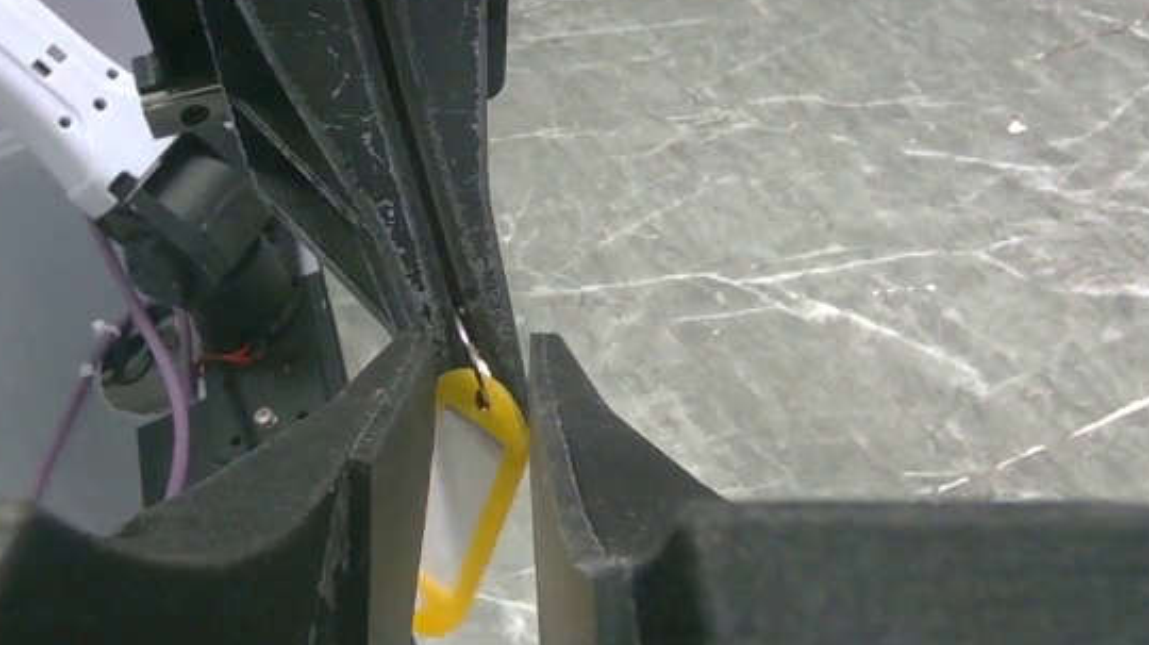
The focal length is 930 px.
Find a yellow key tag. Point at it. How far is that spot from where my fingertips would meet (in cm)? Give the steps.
Where the fingertips would meet: pixel (476, 352), depth ~ 14.9 cm
Yellow key tag: pixel (479, 433), depth ~ 15.0 cm
Forward = object depth - fingertip depth = 15.0 - 14.9 = 0.1 cm
Right of the fingertips ~ 0.0 cm
Down from the fingertips ~ 1.3 cm
Total distance = sqrt(forward**2 + right**2 + down**2) = sqrt(0.1**2 + 0.0**2 + 1.3**2) = 1.3 cm
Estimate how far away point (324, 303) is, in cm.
57.3
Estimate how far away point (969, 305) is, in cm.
49.5
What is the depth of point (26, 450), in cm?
55.4
